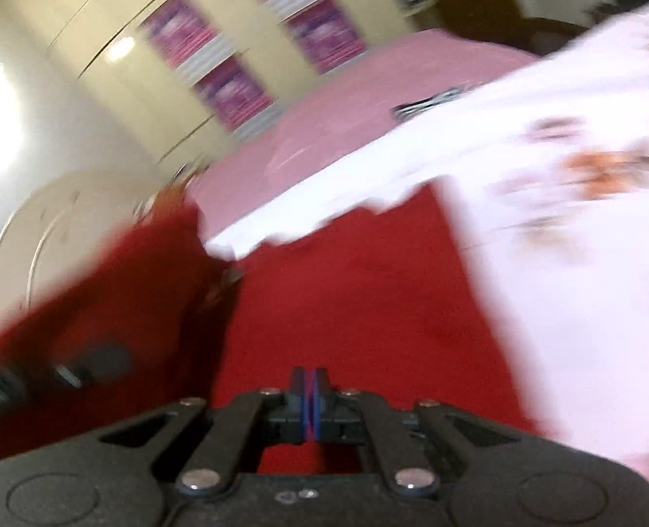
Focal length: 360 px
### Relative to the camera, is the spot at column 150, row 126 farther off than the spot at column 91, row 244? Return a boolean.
true

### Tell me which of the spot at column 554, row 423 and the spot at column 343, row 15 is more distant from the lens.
The spot at column 343, row 15 is further away.

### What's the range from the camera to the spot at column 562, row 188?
I'd estimate 19.7 cm.

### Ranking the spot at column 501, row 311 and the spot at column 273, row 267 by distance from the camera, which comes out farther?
It would be the spot at column 273, row 267.

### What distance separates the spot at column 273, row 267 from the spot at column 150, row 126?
250.2 cm

